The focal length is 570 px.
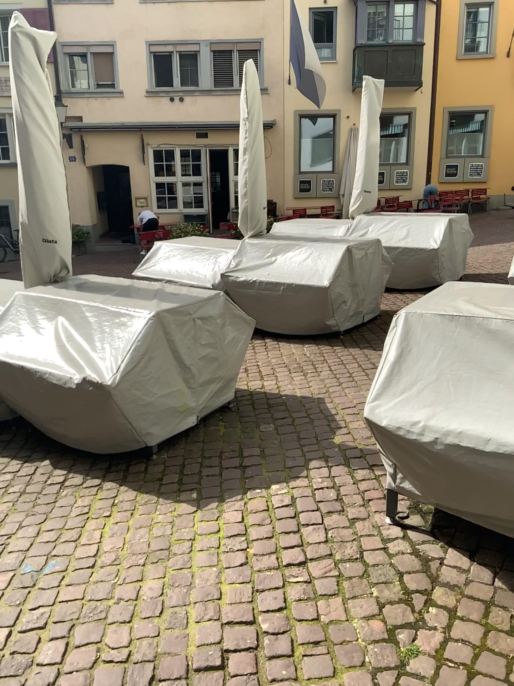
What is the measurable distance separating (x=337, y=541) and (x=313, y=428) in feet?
3.85

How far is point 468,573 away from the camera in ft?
7.08

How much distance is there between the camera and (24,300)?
12.4ft

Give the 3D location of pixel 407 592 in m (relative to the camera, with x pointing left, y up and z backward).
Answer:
(-0.55, -0.94, -2.09)

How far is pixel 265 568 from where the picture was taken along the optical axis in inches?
89.6

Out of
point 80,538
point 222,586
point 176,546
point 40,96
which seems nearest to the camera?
point 222,586

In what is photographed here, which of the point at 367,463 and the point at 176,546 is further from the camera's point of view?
the point at 367,463

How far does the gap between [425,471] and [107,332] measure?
1.98m

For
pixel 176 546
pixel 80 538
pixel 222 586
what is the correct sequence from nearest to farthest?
pixel 222 586 < pixel 176 546 < pixel 80 538

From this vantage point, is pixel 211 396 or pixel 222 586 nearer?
pixel 222 586

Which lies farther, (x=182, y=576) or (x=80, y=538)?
(x=80, y=538)

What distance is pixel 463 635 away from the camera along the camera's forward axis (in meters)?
1.89

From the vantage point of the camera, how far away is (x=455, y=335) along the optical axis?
2.21 metres

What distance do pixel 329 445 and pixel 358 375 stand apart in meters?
1.22

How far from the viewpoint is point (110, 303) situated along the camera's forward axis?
137 inches

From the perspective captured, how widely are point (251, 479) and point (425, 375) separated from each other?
1240mm

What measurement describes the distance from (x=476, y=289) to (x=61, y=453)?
268 centimetres

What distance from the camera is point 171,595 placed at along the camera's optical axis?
7.17 ft

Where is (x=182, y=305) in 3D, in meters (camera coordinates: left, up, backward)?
(0.44, 0.18, -3.44)

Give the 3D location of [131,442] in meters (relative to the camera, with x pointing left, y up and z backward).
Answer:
(0.72, -0.61, -3.30)

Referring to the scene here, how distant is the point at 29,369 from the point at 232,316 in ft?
4.30

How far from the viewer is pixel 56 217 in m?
3.81

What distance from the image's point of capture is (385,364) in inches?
86.5
